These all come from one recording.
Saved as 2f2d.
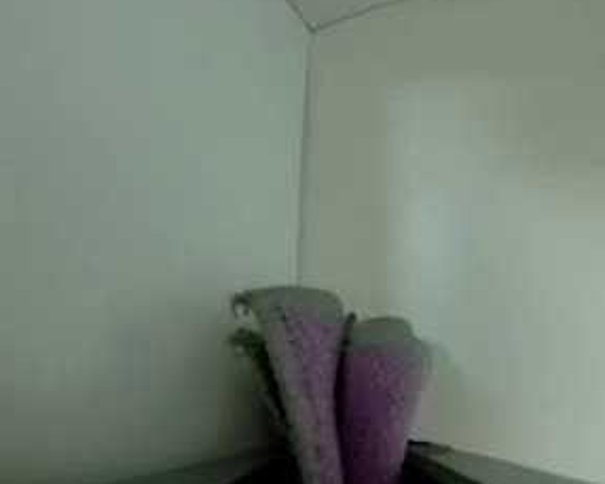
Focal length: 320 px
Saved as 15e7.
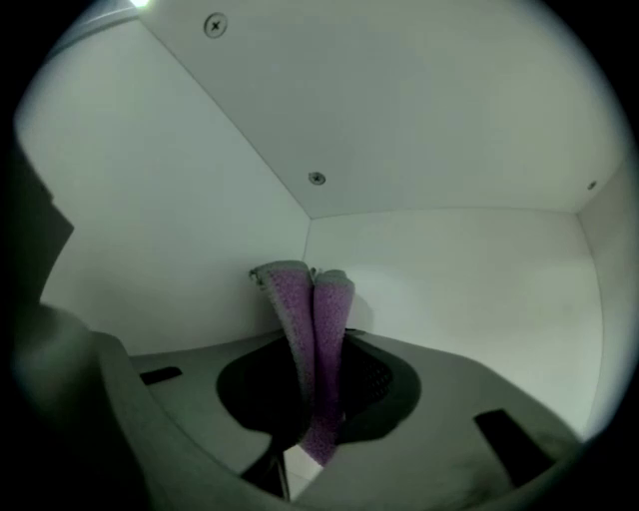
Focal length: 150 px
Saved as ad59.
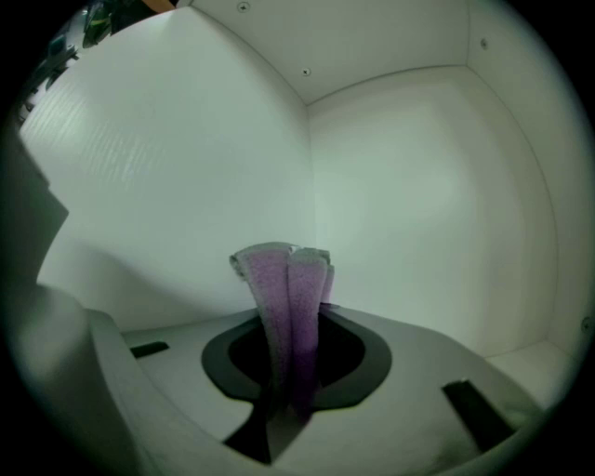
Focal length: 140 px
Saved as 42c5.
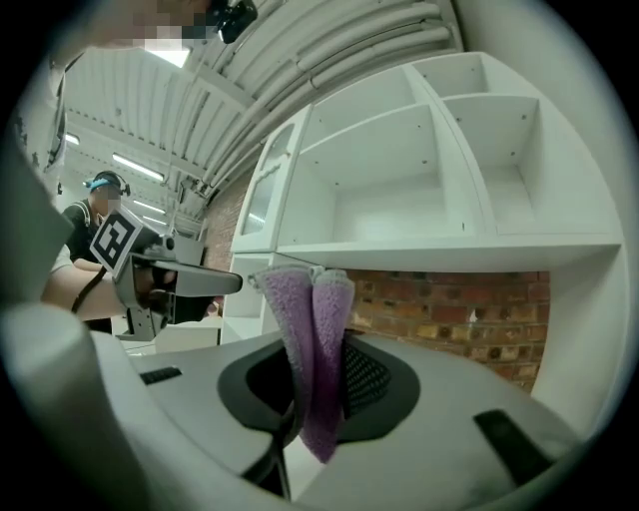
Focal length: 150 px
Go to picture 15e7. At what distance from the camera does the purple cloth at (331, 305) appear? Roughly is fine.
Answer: About 9cm
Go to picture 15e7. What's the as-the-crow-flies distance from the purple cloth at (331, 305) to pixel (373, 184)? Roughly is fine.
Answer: About 11cm
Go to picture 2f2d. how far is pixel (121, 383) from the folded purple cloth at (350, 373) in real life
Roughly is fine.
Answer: About 6cm
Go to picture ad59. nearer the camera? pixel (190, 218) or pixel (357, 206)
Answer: Pixel (190, 218)
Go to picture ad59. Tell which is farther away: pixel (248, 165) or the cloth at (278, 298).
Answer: Pixel (248, 165)
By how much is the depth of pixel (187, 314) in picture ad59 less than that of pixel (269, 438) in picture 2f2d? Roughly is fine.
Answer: 6cm
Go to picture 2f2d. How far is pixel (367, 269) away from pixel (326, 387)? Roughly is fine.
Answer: About 7cm
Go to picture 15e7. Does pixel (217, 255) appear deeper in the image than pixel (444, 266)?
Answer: No
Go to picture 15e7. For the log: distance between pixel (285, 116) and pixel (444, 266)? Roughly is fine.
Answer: About 17cm
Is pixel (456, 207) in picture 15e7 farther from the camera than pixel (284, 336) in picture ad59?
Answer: Yes
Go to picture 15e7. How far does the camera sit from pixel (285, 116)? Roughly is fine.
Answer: About 8cm
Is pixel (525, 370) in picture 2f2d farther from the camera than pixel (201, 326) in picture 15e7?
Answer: Yes
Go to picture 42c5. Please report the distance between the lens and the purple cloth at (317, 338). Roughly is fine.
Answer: About 8cm
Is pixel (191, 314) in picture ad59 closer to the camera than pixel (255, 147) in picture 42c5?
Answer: Yes
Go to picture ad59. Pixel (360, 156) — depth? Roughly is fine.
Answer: About 16cm
